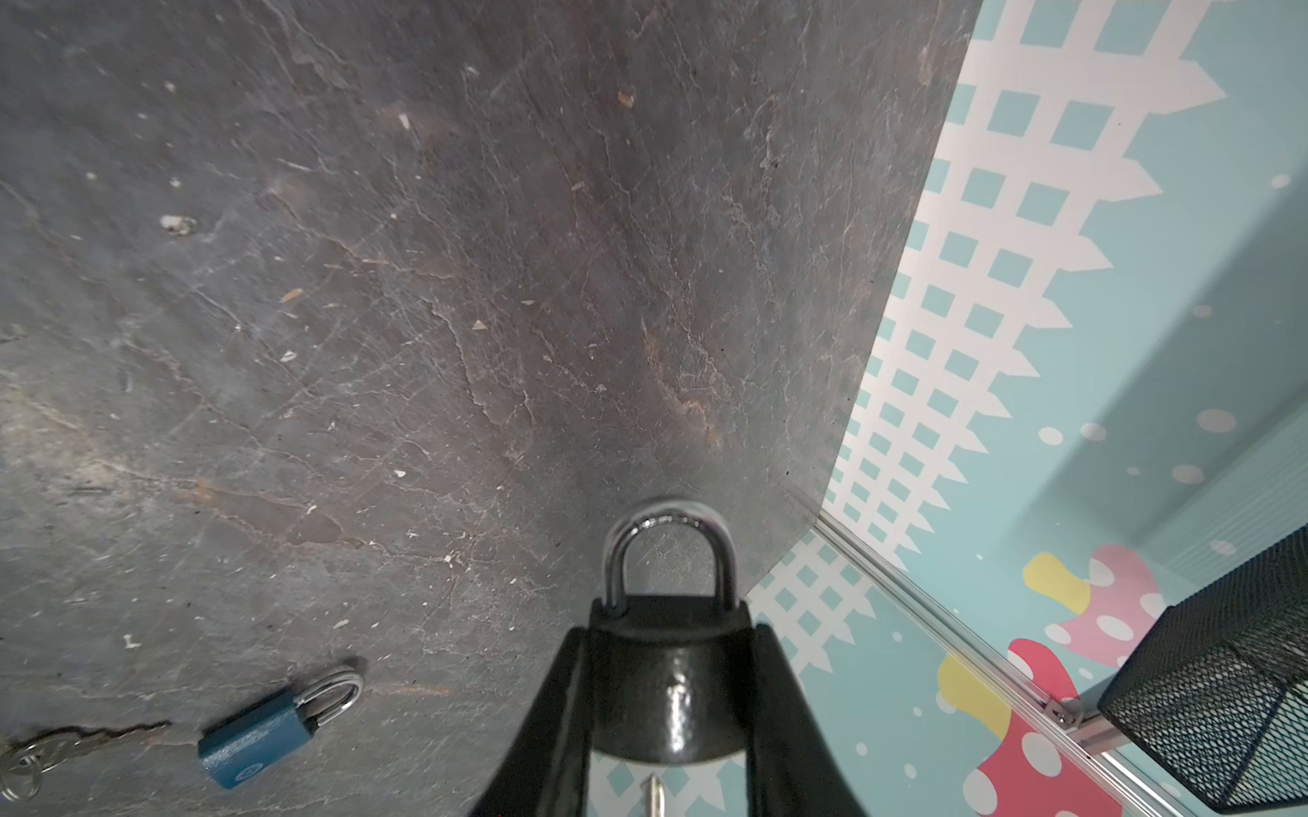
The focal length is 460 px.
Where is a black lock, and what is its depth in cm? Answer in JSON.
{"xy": [670, 645], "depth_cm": 8.4}
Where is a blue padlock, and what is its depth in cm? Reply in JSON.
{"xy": [252, 741], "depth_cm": 21.9}
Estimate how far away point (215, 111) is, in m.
0.123
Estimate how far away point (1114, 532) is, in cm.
49.4
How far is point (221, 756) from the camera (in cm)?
21.2
